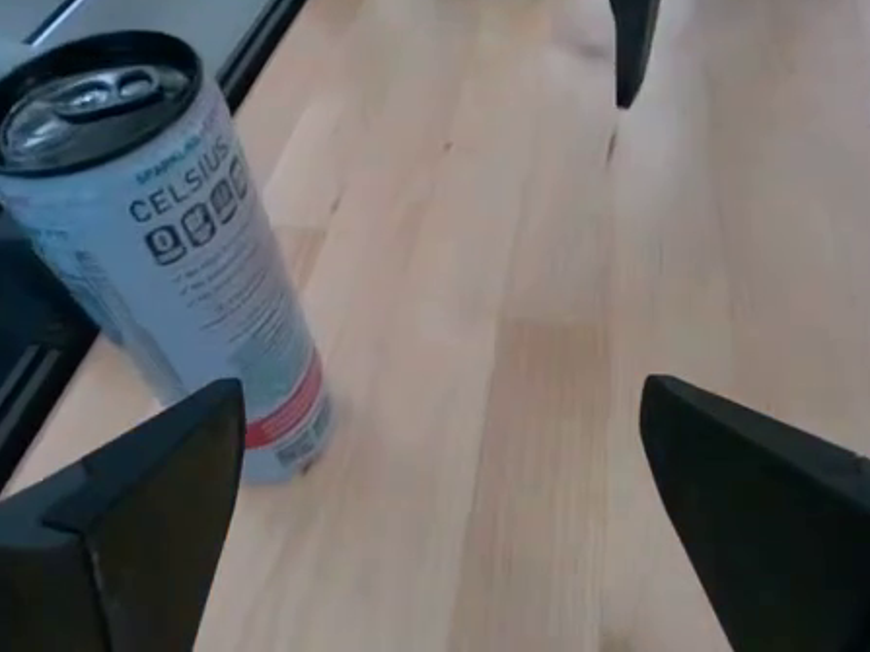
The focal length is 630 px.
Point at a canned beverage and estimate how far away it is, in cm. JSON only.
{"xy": [106, 148], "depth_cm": 13.0}
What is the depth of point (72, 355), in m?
0.297
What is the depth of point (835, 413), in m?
0.234
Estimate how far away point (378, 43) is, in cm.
43.6
